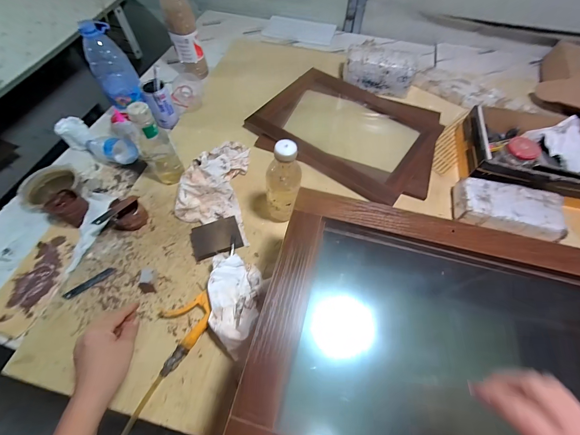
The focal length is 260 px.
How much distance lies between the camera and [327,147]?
0.742m

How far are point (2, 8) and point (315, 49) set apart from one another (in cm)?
133.2

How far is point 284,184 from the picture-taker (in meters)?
0.485

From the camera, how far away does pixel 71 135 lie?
68.1 centimetres

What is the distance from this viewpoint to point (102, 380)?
13.02 inches

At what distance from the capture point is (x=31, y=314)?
0.499 meters

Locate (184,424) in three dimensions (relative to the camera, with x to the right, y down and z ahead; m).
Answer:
(-0.172, 0.336, 0.416)

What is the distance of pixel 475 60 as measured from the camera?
107.5 centimetres

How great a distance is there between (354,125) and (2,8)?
156.6 cm

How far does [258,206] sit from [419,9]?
1053 millimetres

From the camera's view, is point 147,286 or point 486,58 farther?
point 486,58

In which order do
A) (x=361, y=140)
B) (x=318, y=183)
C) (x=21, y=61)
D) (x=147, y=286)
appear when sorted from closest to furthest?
1. (x=147, y=286)
2. (x=318, y=183)
3. (x=361, y=140)
4. (x=21, y=61)

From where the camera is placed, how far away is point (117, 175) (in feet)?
2.274

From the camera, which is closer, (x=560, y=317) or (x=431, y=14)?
(x=560, y=317)

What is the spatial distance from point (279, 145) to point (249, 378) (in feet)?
1.118

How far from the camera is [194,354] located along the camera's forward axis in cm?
46.2

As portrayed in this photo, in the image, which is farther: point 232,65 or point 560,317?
point 232,65

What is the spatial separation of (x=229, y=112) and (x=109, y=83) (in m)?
0.323

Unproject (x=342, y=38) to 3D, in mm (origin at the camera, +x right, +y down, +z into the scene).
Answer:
(217, -748, 1067)

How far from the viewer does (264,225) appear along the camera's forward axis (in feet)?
1.981

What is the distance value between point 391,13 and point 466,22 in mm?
299

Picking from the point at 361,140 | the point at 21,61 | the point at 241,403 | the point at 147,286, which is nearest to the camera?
the point at 241,403

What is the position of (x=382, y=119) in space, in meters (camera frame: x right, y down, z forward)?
(0.275, -0.293, 0.760)
